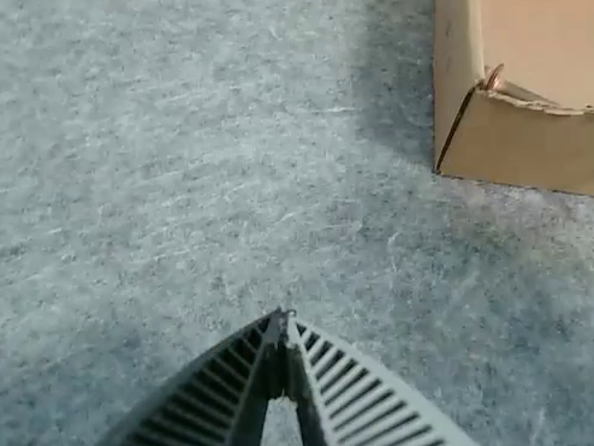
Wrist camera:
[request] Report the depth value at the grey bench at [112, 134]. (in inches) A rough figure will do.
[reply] 9
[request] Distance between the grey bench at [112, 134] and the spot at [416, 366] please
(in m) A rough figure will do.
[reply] 0.15
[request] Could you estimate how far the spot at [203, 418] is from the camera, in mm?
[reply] 95
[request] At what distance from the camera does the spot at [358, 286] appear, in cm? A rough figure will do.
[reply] 20
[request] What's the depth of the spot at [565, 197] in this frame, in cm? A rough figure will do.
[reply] 23
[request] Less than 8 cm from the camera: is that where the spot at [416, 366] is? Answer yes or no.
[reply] no
